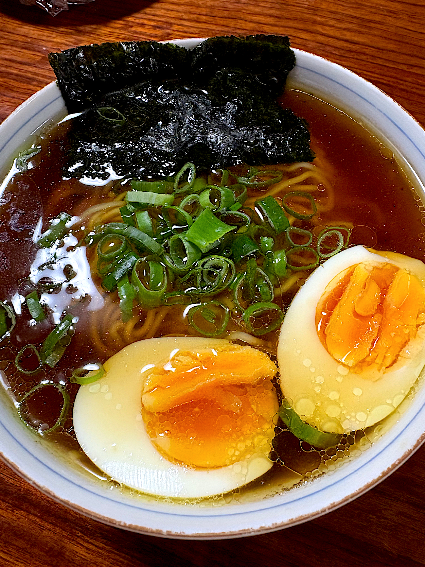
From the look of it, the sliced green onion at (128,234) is 18.7 cm from the camera.
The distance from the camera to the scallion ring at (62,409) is 17.5 cm.
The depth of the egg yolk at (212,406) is 16.7 cm.
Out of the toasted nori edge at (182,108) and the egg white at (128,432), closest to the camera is the egg white.
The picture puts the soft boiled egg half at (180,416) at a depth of 16.7 cm.
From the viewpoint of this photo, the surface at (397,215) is 19.5 cm away.
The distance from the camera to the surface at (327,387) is 17.1 cm.
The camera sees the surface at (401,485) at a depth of 17.5 cm.
